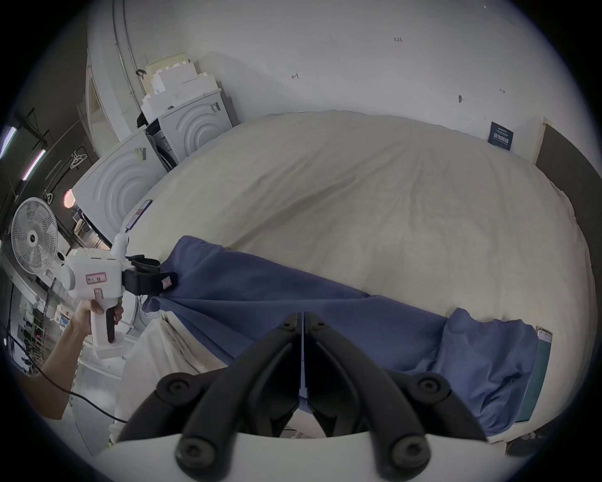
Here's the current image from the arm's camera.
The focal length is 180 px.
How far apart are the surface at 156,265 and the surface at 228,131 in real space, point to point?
1.043m
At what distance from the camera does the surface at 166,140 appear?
0.785m
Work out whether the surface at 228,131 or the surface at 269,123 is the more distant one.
the surface at 228,131
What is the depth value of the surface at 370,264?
0.232m
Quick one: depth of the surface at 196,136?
0.956m
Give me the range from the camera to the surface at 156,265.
0.291m
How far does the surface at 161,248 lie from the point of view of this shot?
0.359m
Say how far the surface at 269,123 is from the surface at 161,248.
0.843m
